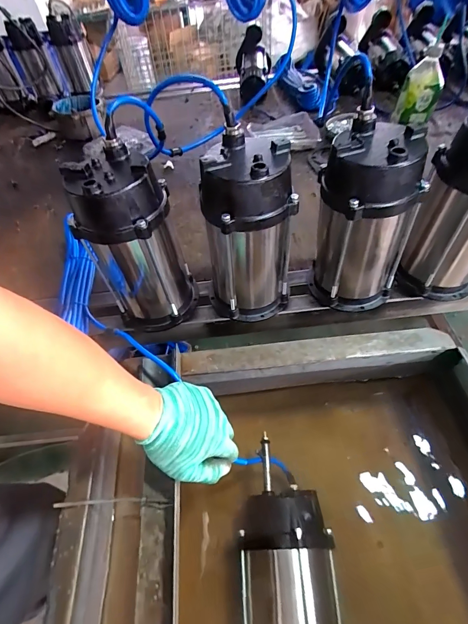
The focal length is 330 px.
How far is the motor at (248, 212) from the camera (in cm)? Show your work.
Endpoints: (240, 127), (240, 321)
Actual size ≈ 29.0 cm
Apparent size = 321 − 127 = 194 px
Distance = focal length × actual size ÷ apparent size = 330 × 29.0 ÷ 194 = 49.3 cm
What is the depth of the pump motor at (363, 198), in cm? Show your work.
Endpoints: (394, 123), (327, 306)
Actual size ≈ 28.6 cm
Apparent size = √((394 − 327)² + (306 − 123)²) = 195 px
Distance = focal length × actual size ÷ apparent size = 330 × 28.6 ÷ 195 = 48.4 cm
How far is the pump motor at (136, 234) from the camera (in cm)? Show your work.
Endpoints: (99, 139), (154, 330)
Actual size ≈ 29.8 cm
Apparent size = √((154 − 99)² + (330 − 139)²) = 199 px
Distance = focal length × actual size ÷ apparent size = 330 × 29.8 ÷ 199 = 49.4 cm
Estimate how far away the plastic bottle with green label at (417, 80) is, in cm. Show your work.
Endpoints: (440, 43), (408, 124)
Actual size ≈ 19.1 cm
Apparent size = √((440 − 408)² + (124 − 43)²) = 87 px
Distance = focal length × actual size ÷ apparent size = 330 × 19.1 ÷ 87 = 72.4 cm
